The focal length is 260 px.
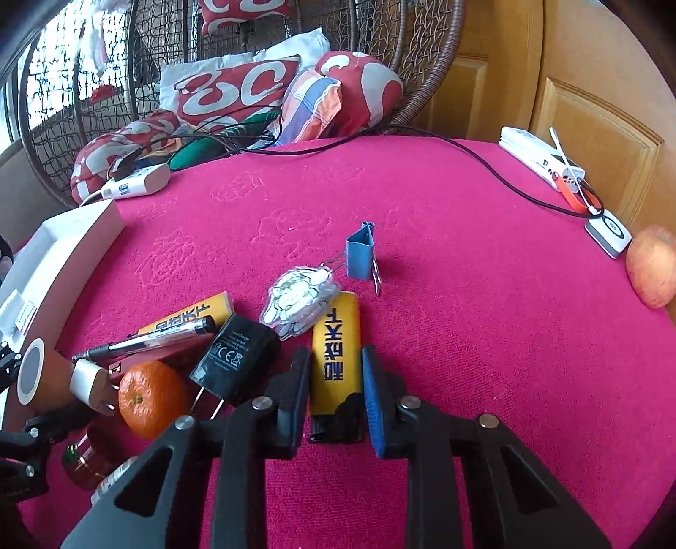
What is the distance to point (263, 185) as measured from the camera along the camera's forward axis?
0.748ft

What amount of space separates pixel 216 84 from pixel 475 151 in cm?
65.2

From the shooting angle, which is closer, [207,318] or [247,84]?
[207,318]

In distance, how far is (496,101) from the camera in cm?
31.9

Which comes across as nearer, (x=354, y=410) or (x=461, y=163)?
(x=354, y=410)

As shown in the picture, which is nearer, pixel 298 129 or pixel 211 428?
pixel 211 428

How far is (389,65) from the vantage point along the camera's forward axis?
1.305ft

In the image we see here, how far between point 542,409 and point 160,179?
41.7cm

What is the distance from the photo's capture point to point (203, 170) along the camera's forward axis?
27.8 centimetres

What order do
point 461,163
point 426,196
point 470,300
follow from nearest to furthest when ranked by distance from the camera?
point 470,300 < point 426,196 < point 461,163

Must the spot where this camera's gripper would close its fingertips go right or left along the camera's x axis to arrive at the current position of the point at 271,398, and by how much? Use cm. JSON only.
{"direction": "left", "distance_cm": 2.3}

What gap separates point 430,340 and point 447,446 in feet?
0.227

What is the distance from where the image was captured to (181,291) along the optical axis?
0.147 m

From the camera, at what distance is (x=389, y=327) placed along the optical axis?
0.417 feet

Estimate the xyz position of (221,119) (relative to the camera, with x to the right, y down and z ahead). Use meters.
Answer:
(-0.296, -0.417, 0.518)

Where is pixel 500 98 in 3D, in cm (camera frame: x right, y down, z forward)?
(29.3, -33.4, 30.8)

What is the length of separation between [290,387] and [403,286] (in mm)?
87

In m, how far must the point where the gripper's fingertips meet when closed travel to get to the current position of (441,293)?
0.066

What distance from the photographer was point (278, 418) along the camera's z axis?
7.2 centimetres

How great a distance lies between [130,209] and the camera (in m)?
0.234

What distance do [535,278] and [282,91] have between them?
68.4 cm

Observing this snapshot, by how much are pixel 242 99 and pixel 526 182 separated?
0.653m

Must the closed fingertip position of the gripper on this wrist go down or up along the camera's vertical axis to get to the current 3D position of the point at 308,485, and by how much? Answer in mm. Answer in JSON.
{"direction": "down", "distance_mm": 44}

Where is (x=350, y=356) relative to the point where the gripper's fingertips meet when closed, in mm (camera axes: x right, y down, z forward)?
(4, -6, -23)

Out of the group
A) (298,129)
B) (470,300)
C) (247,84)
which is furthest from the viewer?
(247,84)

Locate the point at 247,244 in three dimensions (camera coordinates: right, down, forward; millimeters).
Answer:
(-62, -27, 172)

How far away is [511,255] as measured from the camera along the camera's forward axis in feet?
0.519
